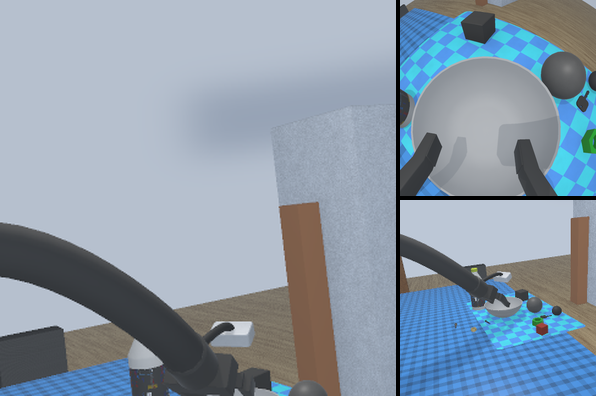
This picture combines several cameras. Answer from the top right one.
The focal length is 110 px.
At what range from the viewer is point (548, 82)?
0.135 metres

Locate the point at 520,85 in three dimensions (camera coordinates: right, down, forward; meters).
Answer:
(0.028, -0.016, 0.143)

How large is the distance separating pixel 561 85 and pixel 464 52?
0.578ft

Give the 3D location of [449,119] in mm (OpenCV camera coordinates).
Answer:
(-67, 30, 148)

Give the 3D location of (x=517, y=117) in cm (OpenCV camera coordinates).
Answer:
(2.6, 2.6, 15.3)

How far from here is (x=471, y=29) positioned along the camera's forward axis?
18.2 cm

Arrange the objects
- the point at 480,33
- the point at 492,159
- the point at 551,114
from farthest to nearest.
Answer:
the point at 480,33, the point at 492,159, the point at 551,114

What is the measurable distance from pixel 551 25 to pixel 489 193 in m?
1.686

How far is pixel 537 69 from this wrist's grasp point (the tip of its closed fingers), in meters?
0.159

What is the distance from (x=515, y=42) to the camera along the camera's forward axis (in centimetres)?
21.1

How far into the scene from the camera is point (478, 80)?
154mm

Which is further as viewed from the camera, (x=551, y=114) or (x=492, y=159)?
(x=492, y=159)

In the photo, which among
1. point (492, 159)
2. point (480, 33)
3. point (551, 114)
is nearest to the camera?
point (551, 114)

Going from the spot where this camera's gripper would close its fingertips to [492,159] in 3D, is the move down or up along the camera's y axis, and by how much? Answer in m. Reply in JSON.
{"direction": "down", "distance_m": 0.039}

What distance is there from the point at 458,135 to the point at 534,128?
102mm

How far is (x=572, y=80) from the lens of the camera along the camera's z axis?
0.372 feet

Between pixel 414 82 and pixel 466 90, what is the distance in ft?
0.404

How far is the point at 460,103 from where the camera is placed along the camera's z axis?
0.157 metres

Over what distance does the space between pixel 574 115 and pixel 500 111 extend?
12.4 cm

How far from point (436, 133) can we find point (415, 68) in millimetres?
157

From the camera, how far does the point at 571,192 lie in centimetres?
11.4

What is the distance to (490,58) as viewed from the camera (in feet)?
0.432

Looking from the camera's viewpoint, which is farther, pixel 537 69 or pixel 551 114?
pixel 537 69

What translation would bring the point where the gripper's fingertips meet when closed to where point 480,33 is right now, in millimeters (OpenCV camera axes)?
(-11, -159, 89)

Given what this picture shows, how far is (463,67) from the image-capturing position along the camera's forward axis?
136mm
